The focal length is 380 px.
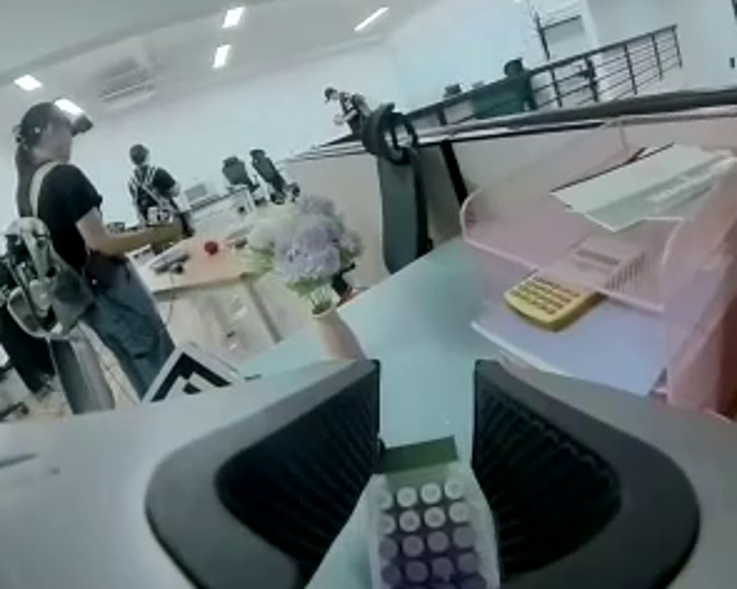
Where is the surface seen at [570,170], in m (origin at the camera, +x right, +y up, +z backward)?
(0.259, 0.148, -0.418)

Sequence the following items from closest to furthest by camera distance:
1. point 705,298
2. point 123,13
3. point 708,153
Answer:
point 705,298
point 708,153
point 123,13

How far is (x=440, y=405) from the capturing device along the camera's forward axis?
0.553m

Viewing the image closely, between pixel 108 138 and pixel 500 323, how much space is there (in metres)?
7.495

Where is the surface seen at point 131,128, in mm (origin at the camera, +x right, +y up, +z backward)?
(-4263, 2612, -5705)

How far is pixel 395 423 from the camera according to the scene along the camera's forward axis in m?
0.558

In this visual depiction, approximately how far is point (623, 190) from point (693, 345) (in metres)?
0.194

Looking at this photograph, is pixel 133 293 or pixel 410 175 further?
pixel 133 293

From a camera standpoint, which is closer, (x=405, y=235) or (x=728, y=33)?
(x=405, y=235)

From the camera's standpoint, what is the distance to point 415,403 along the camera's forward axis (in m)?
0.577

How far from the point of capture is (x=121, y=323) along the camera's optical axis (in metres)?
1.285

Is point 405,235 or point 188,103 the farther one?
point 188,103

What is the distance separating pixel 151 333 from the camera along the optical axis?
1.362 meters

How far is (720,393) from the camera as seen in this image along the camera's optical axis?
28.3 centimetres

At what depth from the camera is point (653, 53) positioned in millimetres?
4274

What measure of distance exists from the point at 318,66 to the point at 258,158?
2.797 metres

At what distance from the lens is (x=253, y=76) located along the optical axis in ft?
19.633

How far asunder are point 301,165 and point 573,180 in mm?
2140

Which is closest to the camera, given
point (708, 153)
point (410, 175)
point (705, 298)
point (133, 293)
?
point (705, 298)

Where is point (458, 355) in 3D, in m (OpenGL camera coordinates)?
(0.145, -0.104, -0.625)

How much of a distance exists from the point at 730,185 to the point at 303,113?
23.658 feet

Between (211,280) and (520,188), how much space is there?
4.479ft

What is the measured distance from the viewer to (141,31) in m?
1.867
